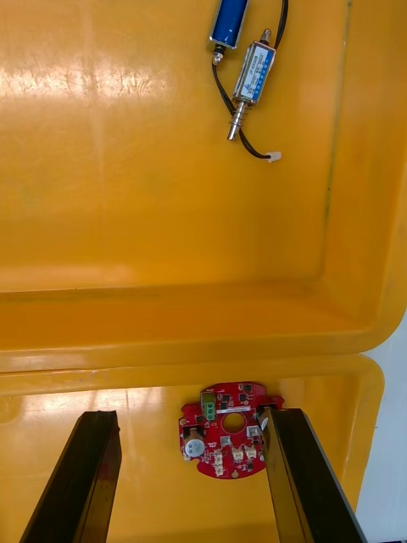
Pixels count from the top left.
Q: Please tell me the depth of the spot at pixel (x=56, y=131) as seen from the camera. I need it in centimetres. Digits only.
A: 20.2
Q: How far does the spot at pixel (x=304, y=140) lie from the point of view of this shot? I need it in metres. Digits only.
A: 0.214
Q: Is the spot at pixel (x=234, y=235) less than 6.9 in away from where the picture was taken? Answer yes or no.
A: no
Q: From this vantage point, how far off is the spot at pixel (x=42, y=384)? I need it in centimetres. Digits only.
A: 18.5
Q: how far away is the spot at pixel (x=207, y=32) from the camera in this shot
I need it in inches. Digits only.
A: 7.5
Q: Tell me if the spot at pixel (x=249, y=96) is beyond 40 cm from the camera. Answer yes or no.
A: no
